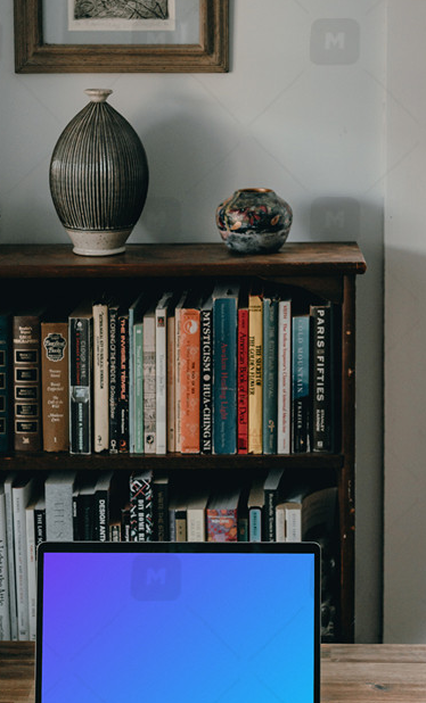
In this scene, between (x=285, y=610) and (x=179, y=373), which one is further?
(x=179, y=373)

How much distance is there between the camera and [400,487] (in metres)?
2.88

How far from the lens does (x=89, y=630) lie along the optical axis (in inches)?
66.0

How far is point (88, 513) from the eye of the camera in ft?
8.77

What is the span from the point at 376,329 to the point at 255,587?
51.6 inches

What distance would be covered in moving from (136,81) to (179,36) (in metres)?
0.14

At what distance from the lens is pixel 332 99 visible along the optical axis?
282 centimetres

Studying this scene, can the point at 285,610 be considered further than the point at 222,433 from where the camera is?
No

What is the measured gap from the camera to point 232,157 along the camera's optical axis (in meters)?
2.86

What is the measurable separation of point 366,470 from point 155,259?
0.76 metres

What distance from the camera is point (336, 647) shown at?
1.96 metres

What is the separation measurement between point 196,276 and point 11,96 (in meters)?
0.61

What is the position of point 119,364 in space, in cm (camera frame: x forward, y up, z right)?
(261, -3, -20)

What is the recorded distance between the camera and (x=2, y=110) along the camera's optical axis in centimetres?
286

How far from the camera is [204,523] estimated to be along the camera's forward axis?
2677mm

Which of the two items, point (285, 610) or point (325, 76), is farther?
point (325, 76)

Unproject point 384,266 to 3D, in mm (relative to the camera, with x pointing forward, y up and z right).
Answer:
(2853, 197, 399)

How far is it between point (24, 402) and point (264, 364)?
0.52m

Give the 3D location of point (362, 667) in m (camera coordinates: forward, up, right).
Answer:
(1.88, -0.49, 0.23)

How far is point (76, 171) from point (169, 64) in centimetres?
39

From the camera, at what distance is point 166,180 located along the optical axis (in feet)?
9.41
